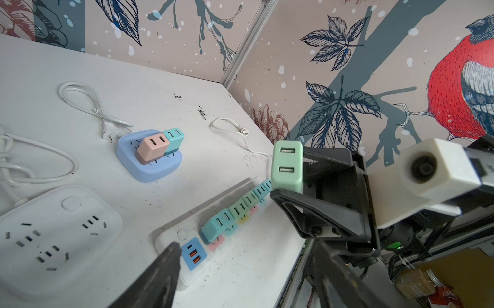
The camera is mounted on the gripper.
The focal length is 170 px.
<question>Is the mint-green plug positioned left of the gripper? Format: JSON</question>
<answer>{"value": false}</answer>
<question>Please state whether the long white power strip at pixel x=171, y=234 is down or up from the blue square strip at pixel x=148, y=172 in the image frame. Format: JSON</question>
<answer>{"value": "down"}</answer>
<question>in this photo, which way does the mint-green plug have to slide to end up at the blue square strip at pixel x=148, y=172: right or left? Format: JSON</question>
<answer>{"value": "left"}</answer>
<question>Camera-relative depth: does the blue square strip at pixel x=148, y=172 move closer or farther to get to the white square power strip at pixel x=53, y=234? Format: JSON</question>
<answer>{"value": "closer"}</answer>
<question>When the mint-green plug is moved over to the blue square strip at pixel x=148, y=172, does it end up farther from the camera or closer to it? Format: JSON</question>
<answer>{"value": "farther"}</answer>
